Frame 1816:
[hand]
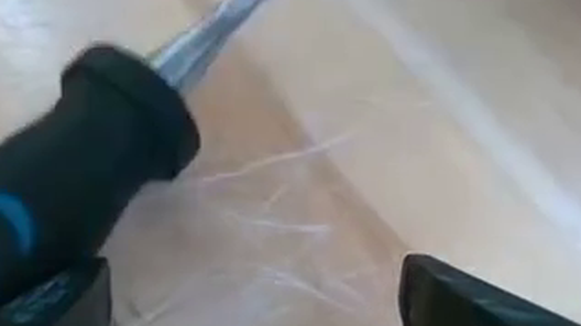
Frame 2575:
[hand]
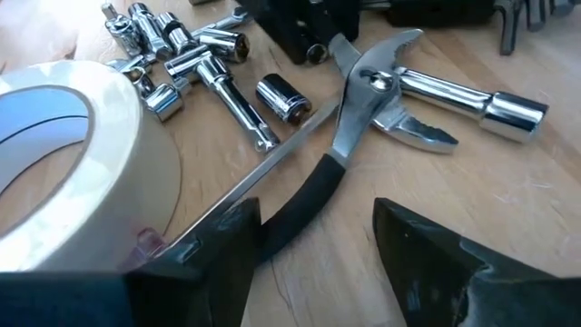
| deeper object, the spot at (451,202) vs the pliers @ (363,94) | pliers @ (363,94) |
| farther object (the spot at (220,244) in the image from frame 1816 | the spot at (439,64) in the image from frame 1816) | spot at (439,64) in the image from frame 1816 |
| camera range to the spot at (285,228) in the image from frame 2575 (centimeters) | 10.6 |
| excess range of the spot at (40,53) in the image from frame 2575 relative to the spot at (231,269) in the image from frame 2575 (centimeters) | 13.5 |
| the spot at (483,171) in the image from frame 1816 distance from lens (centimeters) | 15.9 |
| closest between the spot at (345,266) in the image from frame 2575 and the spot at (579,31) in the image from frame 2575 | spot at (345,266) in the image from frame 2575 |
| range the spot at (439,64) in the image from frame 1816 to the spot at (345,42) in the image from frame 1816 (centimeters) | 2.7 |
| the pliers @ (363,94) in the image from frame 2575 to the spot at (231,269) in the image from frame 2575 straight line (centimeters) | 9.5 |
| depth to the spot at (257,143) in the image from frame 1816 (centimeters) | 15.2 |
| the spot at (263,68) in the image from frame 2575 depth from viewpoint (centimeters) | 16.5 |
